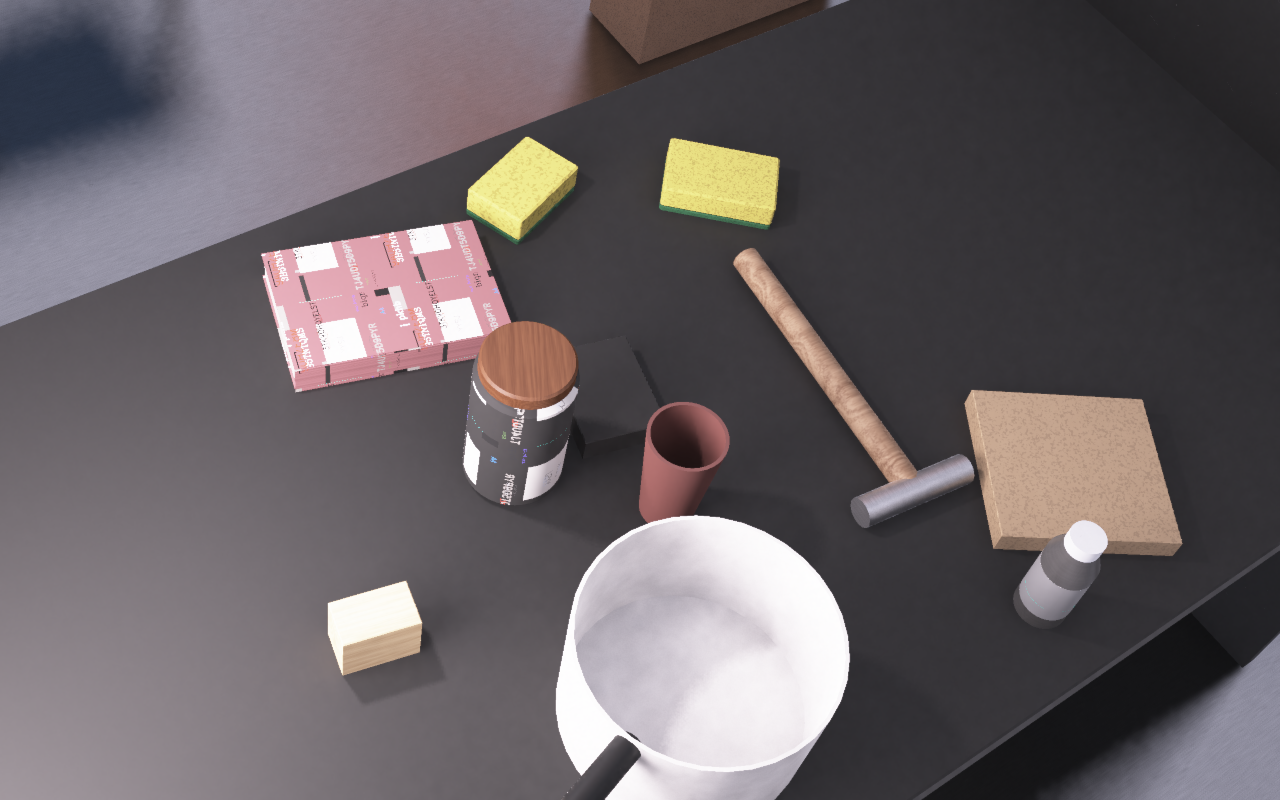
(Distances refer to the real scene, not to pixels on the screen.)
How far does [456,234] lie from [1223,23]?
0.842 m

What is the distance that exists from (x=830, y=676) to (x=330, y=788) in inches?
14.47

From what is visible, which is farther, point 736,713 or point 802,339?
point 802,339

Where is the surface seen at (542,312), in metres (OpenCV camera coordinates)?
(-0.086, -0.078, 1.425)

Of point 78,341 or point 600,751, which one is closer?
point 600,751

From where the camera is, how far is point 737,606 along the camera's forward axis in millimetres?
1266

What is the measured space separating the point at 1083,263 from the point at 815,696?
587 mm

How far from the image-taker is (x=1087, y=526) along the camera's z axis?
1244mm

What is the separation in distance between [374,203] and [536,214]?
0.489 feet

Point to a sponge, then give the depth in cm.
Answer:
(720, 184), 150.8 cm

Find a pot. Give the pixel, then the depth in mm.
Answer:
[698,665], 1240 mm

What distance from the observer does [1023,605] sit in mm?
1305

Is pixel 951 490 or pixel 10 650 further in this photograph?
pixel 951 490

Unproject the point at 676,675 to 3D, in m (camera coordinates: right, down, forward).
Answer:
(0.028, 0.211, 1.232)

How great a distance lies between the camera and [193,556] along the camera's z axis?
4.046ft

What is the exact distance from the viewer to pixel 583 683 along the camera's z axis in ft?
3.589

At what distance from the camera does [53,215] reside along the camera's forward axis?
2.171 meters

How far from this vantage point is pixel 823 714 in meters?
1.156

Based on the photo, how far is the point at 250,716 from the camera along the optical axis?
1165 millimetres
